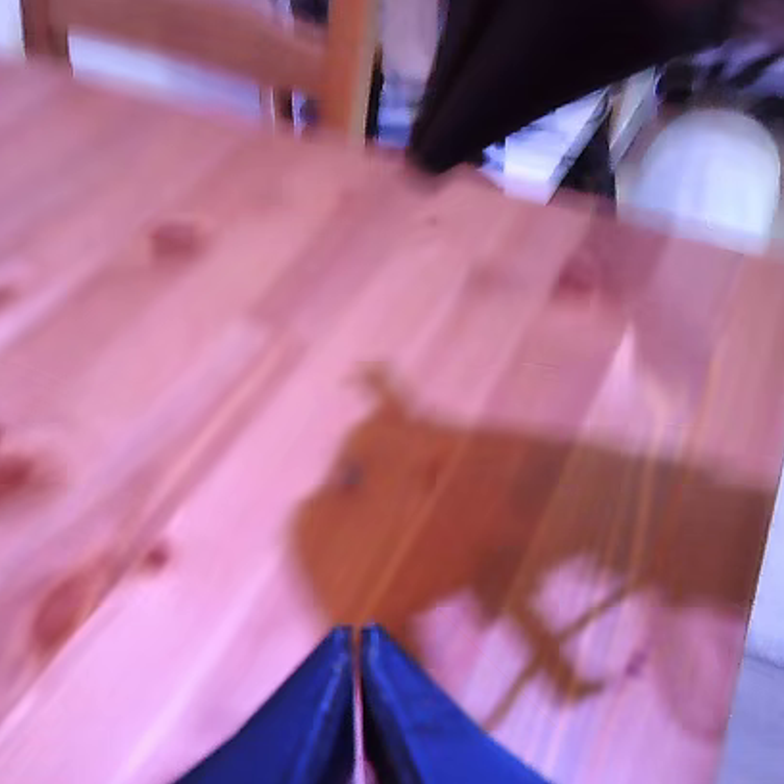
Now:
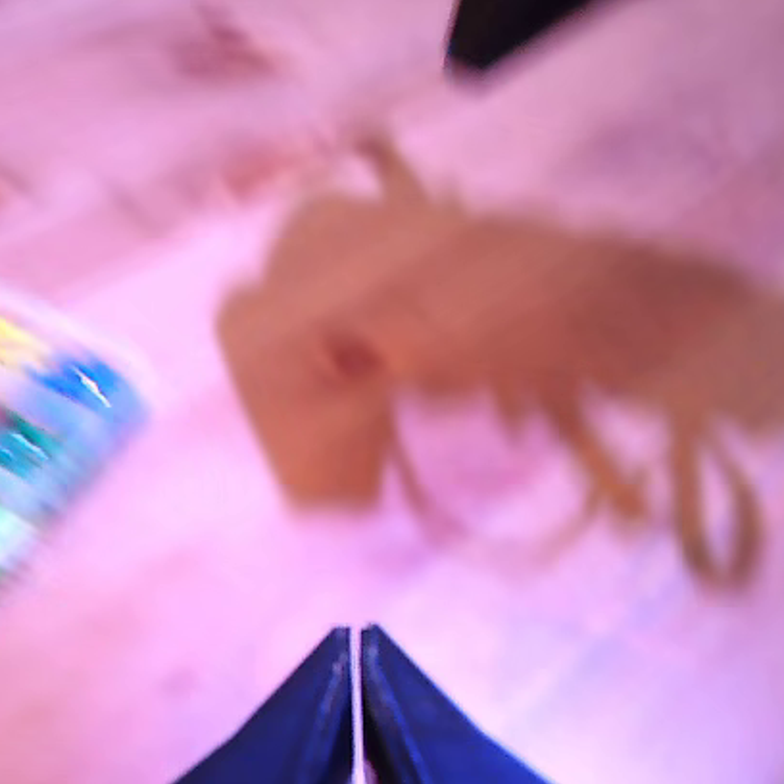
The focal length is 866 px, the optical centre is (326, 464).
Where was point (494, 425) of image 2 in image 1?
out of view
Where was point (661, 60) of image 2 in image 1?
[363, 370]
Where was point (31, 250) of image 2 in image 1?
out of view
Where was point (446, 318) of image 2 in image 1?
hidden
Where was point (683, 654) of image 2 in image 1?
out of view
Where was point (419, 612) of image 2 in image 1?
out of view
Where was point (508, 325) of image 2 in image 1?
hidden
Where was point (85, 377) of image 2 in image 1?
out of view
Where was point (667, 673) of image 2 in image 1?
out of view
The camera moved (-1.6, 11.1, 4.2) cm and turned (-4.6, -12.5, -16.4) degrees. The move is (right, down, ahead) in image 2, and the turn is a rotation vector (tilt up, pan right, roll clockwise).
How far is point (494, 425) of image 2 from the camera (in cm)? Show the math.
Match in image 1: out of view, so can't triangulate
Depth by eye ≈ 24.3 cm
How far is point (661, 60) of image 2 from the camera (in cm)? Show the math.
Match in image 1: (363, 370)
Lens distortion: small
With the camera's turn undone = (363, 370) rotated by (4.6, 12.5, 16.4) degrees = (593, 338)
Shift in y = 338 - 60 = 278 px
Pixels from centre = 338 - 464 = -126 px
Depth = (focal length · move down - pixels from centre · move ahead) / shift = (866 · 11.1 - (-126) · 4.2) / 278 = (9612.6 - (-529.2)) / 278 = 10141.8 / 278 = 36.5 cm
